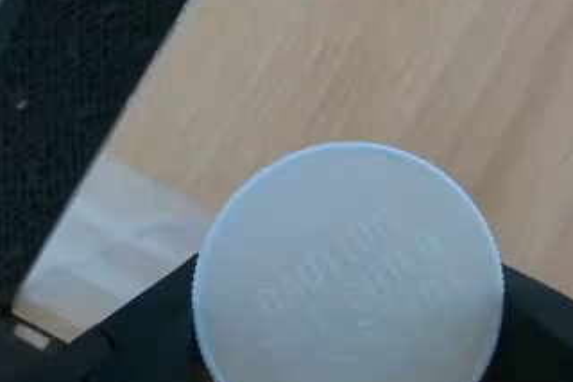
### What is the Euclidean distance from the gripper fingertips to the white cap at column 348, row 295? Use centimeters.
2.9 centimeters

